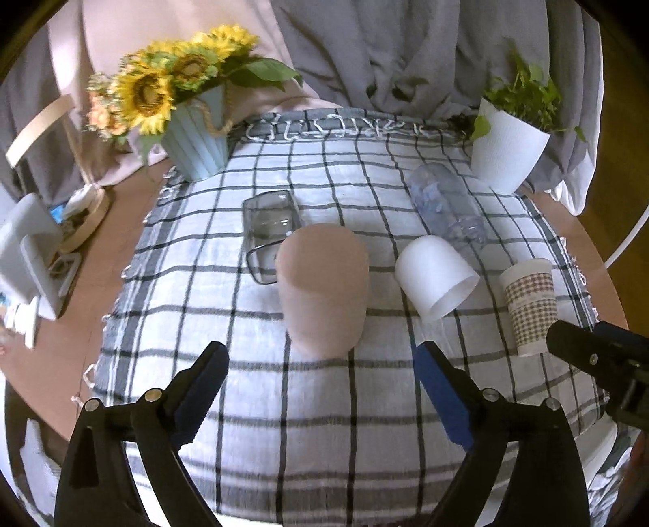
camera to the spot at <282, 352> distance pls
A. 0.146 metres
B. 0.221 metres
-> B
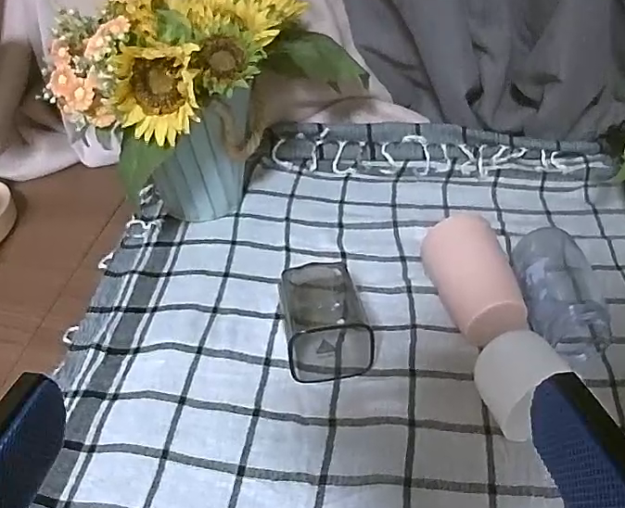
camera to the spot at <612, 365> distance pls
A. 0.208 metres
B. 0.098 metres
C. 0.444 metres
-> C
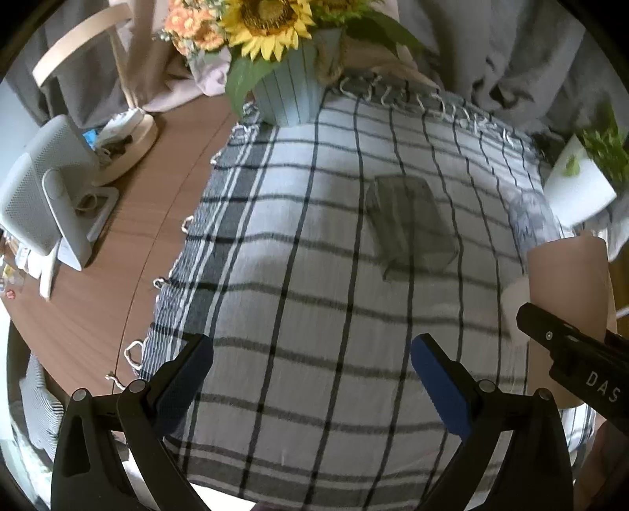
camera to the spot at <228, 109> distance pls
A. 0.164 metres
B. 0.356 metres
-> B
